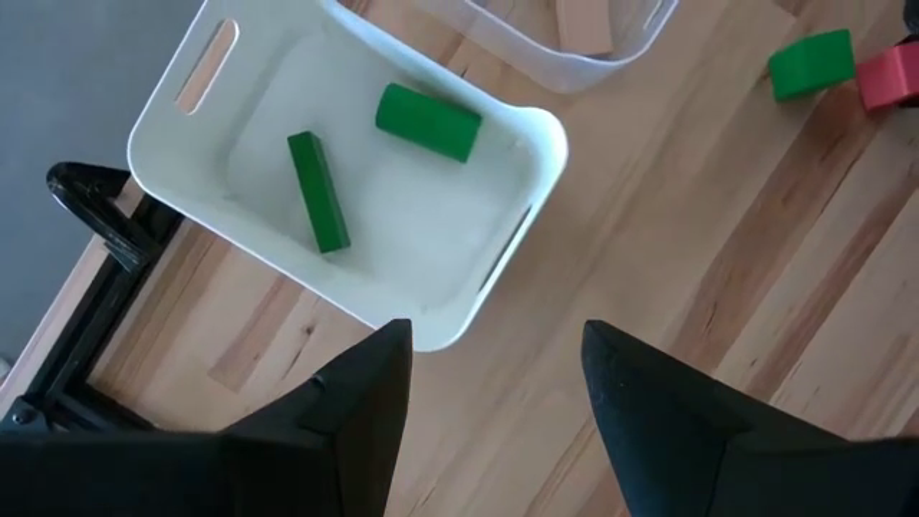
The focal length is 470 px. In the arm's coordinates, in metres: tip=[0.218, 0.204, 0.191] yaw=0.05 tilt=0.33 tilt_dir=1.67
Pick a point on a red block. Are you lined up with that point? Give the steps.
Red block: at (885, 73)
Spot straight below the gripper: (488, 297)
Offset right in the image ≈ 0.256 m
Offset up in the image ≈ 0.135 m
Image right, in the arm's axes = (cos(yaw), sin(yaw)) = (cos(0.05), sin(0.05)) = (0.999, 0.050)
Image up, in the arm's axes = (-sin(yaw), cos(yaw)) = (-0.050, 0.999)
Move = offset right × image right + offset up × image up = 0.256 × (0.999, 0.050) + 0.135 × (-0.050, 0.999) = (0.249, 0.148) m
Goal = tip + move = (0.218, 0.204) + (0.249, 0.148) = (0.467, 0.352) m
Length of the move = √(0.249² + 0.148²) = 0.290 m
Lined up (within 0.02 m)? 0.290 ≥ 0.02, so no
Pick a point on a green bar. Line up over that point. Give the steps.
Green bar: at (318, 187)
Spot straight below the gripper: (488, 297)
Offset right in the image ≈ -0.103 m
Offset up in the image ≈ 0.063 m
Image right, in the arm's axes = (cos(yaw), sin(yaw)) = (cos(0.05), sin(0.05)) = (0.999, 0.050)
Image up, in the arm's axes = (-sin(yaw), cos(yaw)) = (-0.050, 0.999)
Move = offset right × image right + offset up × image up = -0.103 × (0.999, 0.050) + 0.063 × (-0.050, 0.999) = (-0.106, 0.058) m
Goal = tip + move = (0.218, 0.204) + (-0.106, 0.058) = (0.112, 0.262) m
Length of the move = √((-0.106)² + 0.058²) = 0.121 m
Lined up before moving (within 0.02 m)? 0.121 ≥ 0.02, so no
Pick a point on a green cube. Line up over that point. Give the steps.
Green cube: at (814, 65)
Spot straight below the gripper: (488, 297)
Offset right in the image ≈ 0.203 m
Offset up in the image ≈ 0.136 m
Image right, in the arm's axes = (cos(yaw), sin(yaw)) = (cos(0.05), sin(0.05)) = (0.999, 0.050)
Image up, in the arm's axes = (-sin(yaw), cos(yaw)) = (-0.050, 0.999)
Move = offset right × image right + offset up × image up = 0.203 × (0.999, 0.050) + 0.136 × (-0.050, 0.999) = (0.196, 0.146) m
Goal = tip + move = (0.218, 0.204) + (0.196, 0.146) = (0.414, 0.350) m
Length of the move = √(0.196² + 0.146²) = 0.244 m
Lined up before moving (within 0.02 m)? 0.244 ≥ 0.02, so no
